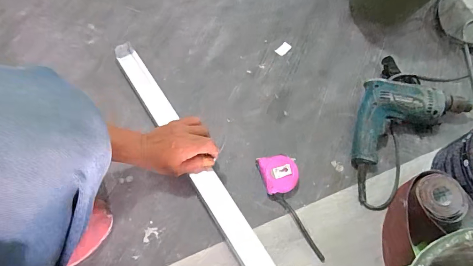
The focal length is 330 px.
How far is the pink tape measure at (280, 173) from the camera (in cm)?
60.4
